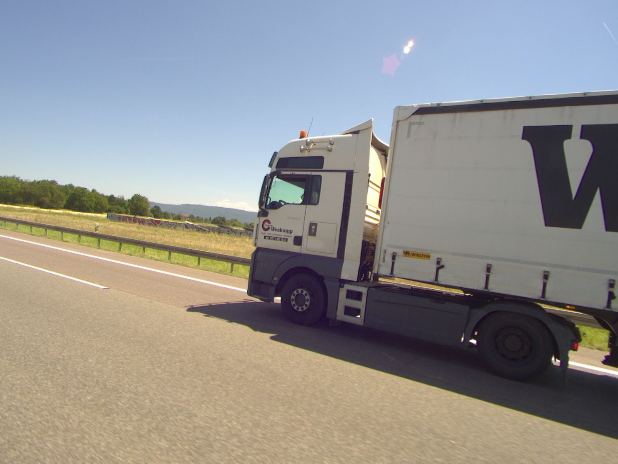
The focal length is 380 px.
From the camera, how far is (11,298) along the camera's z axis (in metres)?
6.21

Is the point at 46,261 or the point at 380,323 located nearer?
the point at 380,323

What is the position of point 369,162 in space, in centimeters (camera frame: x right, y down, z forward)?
(110, -122, 706)

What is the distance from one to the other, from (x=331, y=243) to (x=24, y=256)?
11.0 meters

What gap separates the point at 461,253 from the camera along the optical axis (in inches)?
238

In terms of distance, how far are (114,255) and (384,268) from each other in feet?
48.1

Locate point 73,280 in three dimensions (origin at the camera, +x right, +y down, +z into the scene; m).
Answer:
(-5.71, 1.11, 8.95)

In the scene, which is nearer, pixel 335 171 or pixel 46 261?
pixel 335 171

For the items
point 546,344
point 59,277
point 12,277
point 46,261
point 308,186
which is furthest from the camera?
point 46,261

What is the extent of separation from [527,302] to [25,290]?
890 cm

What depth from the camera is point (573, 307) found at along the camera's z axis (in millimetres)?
5741

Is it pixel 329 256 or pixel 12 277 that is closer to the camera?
pixel 329 256

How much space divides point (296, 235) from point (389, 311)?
231 cm

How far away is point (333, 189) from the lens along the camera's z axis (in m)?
7.20

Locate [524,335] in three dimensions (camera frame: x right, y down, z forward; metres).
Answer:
(3.43, 1.58, 6.20)

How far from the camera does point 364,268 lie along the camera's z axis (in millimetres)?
6782

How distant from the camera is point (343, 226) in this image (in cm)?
714

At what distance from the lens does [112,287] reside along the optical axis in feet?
28.3

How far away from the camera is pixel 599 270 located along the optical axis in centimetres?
525

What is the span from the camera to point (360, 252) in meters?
6.93

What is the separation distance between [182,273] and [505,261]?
11.1 meters

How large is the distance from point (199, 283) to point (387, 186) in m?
7.19

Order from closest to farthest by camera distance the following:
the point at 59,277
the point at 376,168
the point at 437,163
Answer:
the point at 437,163, the point at 376,168, the point at 59,277
